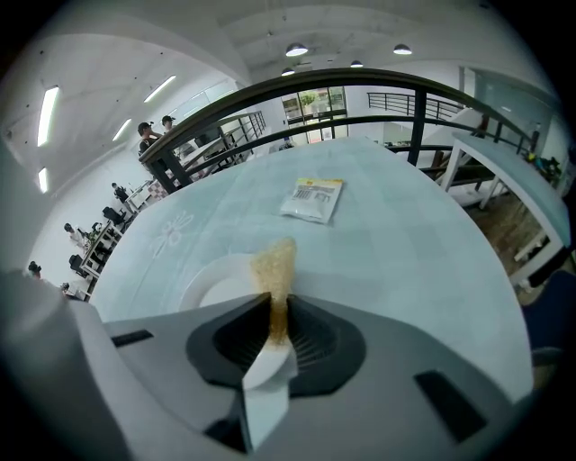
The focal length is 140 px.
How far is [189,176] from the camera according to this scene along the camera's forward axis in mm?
719

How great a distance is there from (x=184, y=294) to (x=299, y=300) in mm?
167

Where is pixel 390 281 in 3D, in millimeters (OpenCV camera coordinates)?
(112, 53, 113)

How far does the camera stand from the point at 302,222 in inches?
7.79

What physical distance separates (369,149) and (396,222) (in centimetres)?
27.8

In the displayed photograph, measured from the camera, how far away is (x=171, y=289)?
0.606 ft

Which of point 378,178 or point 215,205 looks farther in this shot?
point 215,205

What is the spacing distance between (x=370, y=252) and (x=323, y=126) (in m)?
0.626

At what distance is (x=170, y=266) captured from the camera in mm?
222

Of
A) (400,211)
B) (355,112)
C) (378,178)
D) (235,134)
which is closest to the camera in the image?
(400,211)

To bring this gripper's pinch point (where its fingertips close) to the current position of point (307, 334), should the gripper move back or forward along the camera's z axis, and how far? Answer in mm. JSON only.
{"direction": "back", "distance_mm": 34}

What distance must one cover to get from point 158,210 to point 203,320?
0.658 meters

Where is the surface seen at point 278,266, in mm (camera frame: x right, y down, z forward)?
(-2, 28, 102)

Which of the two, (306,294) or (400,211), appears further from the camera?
(400,211)

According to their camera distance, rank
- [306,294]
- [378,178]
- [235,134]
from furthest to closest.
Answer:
[235,134] > [378,178] > [306,294]

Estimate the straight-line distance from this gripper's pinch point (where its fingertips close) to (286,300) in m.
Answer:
0.016

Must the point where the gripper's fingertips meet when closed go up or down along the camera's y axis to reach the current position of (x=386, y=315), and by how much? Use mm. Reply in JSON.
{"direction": "down", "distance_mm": 27}

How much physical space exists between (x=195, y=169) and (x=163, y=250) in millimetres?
585

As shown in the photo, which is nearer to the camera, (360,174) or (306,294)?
(306,294)

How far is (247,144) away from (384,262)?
688 millimetres

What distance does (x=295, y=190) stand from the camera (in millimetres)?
251

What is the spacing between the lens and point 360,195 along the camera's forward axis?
0.200m

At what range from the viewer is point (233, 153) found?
60.5 cm

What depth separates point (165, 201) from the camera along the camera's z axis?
1.705 ft

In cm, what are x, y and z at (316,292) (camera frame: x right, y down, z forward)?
(3.7, 6.5, 13.1)

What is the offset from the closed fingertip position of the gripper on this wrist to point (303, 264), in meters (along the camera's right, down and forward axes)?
(0.034, -0.012, 0.050)

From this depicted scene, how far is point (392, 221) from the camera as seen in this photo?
153mm
